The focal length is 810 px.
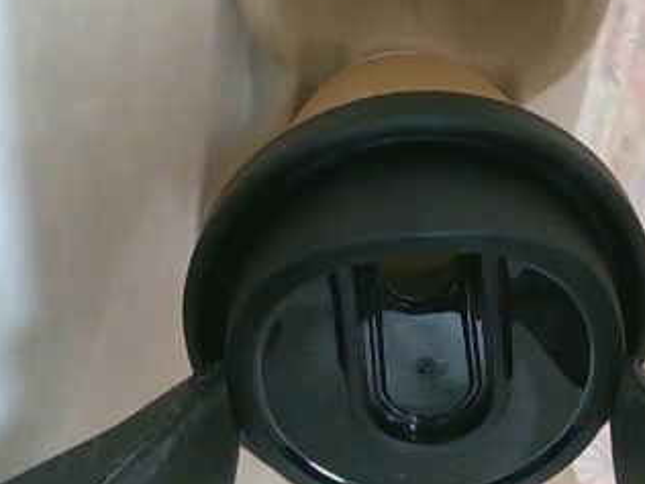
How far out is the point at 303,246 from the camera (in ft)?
0.376

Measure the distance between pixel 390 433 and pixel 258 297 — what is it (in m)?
0.036

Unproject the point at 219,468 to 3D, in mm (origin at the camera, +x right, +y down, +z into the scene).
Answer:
(-16, 35, 125)

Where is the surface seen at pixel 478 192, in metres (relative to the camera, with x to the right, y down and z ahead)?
(0.023, -0.007, 0.116)

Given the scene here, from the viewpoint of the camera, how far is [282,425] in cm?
13.5

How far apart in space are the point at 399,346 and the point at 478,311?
15 millimetres

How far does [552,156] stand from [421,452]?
5.5 centimetres

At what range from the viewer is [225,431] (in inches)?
5.11

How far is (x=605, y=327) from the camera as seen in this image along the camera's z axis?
121mm

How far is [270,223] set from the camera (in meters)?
0.126

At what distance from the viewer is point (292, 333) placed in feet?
0.419

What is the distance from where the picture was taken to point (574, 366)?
0.129 meters

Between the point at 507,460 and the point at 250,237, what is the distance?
0.192 feet

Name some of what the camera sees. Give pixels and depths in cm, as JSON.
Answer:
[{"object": "black-lidded cup", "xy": [421, 325], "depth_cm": 13.0}]

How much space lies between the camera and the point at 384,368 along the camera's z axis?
133mm
